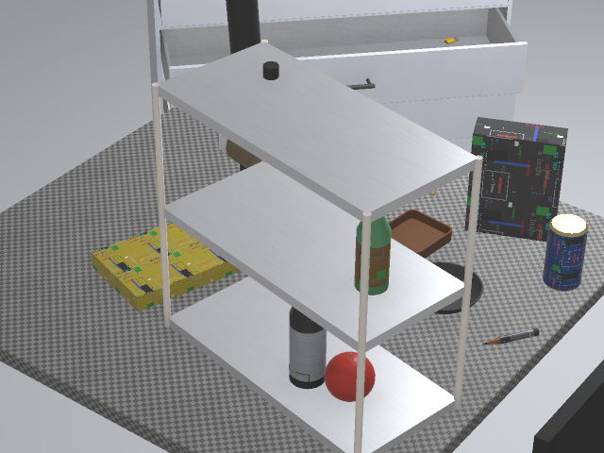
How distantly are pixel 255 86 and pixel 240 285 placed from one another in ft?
1.48

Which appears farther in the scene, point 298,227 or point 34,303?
point 34,303

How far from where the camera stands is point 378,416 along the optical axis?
7.657 ft

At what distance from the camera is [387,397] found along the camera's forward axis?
237.1cm

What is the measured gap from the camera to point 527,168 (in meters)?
2.68

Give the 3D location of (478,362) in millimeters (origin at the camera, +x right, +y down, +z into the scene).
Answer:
(285, 221, 2470)

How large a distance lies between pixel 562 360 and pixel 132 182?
1148mm

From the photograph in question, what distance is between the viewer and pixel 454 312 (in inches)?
100.26

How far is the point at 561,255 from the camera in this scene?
2.59 m

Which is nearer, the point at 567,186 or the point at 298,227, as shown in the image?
the point at 298,227

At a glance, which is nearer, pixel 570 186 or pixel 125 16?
pixel 570 186

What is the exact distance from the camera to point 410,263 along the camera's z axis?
2.29 m

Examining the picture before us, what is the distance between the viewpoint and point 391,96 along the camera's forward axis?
11.635ft

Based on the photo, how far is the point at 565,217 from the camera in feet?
8.54

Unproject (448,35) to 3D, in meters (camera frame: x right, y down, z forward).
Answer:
(0.368, -0.479, 3.820)

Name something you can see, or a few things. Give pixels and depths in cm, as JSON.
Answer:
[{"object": "marker", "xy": [514, 337], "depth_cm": 250.9}, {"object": "box", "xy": [517, 177], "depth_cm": 269.4}]

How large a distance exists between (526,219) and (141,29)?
2350mm

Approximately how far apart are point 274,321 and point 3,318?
455 millimetres
